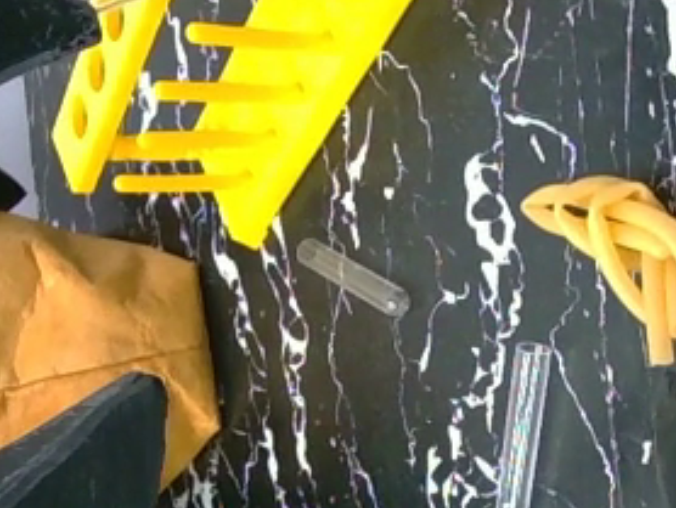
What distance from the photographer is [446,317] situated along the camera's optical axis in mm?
394

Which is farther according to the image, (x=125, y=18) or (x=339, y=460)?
(x=339, y=460)

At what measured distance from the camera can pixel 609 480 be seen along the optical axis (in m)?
0.328

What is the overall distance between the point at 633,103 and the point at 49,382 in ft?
1.235

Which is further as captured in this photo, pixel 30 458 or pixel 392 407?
pixel 392 407

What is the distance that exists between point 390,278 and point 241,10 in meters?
0.181

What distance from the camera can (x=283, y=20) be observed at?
45.5cm

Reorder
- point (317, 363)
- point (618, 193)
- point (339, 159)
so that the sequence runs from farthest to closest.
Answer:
point (317, 363), point (339, 159), point (618, 193)

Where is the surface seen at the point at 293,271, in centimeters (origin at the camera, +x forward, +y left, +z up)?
(49.1, 2.2, -0.9)

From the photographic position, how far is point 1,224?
23.59 inches

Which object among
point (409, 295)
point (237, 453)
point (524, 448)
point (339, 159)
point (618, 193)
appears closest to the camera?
point (618, 193)

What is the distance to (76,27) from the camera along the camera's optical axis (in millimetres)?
305

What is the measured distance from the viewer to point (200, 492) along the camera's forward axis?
602mm

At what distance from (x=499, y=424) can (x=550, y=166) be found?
105 millimetres

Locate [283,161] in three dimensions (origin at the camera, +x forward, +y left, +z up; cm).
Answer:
(46.7, 2.6, 4.4)

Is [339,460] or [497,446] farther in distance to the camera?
[339,460]

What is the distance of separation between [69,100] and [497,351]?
243mm

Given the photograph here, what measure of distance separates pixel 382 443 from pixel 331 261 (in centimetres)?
8.9

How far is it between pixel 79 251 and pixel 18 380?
0.085 meters

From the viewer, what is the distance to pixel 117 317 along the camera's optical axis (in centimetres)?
54.8

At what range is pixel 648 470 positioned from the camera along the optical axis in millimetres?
313

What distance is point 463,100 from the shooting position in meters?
0.376

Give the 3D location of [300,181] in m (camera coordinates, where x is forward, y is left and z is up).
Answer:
(0.480, 0.018, 0.036)
